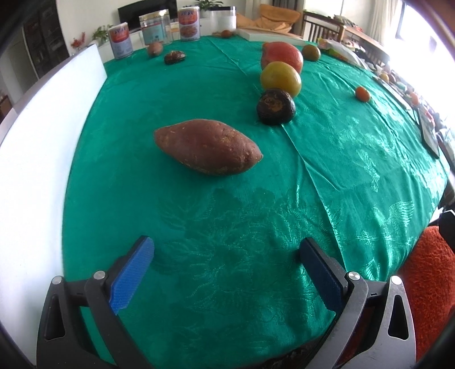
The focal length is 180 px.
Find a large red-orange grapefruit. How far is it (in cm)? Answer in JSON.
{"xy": [281, 55], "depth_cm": 18.1}
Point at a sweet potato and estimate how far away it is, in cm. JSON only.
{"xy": [208, 150], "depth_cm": 11.6}
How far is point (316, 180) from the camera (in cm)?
13.9
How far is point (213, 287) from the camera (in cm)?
9.9
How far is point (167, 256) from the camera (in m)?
0.11
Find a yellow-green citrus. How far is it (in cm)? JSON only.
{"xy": [281, 78], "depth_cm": 16.6}
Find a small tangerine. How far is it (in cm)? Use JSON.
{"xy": [362, 94], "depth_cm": 21.6}
